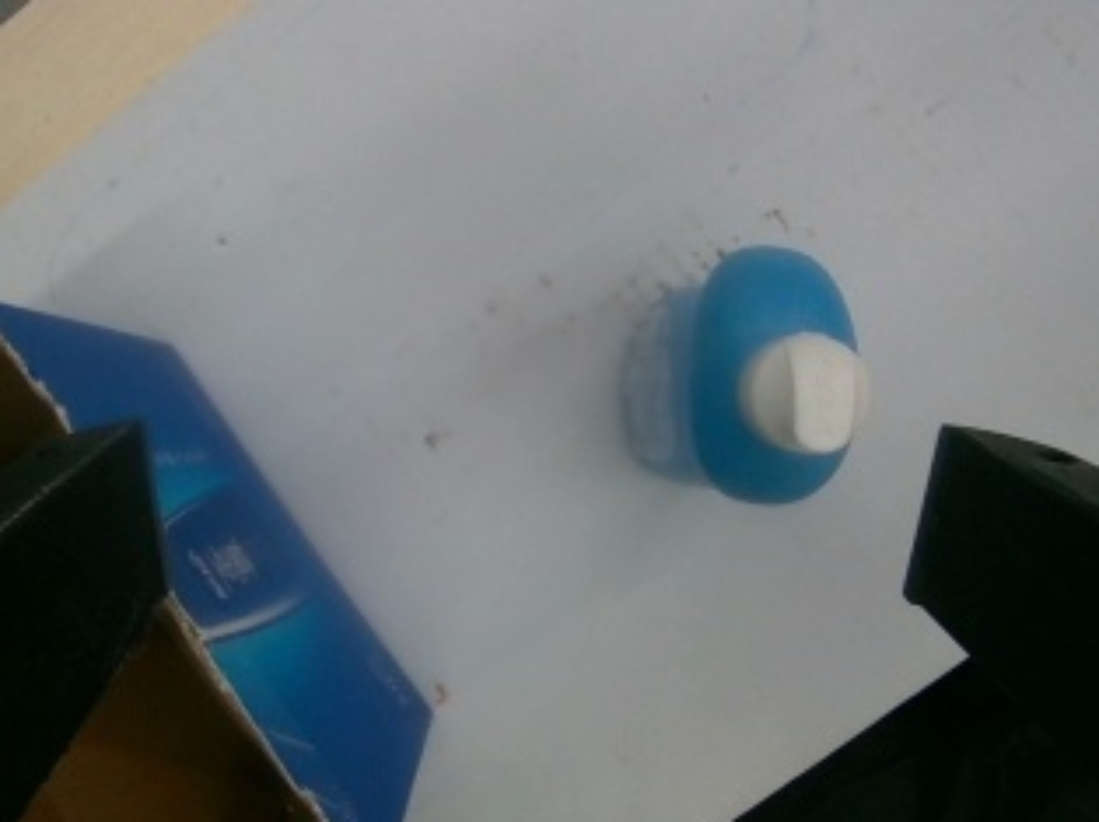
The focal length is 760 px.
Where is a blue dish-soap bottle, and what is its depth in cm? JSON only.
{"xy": [761, 397], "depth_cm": 21.1}
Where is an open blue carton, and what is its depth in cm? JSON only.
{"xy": [257, 585], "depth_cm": 31.4}
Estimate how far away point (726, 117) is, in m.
0.391
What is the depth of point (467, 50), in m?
0.398
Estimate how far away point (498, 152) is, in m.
0.398
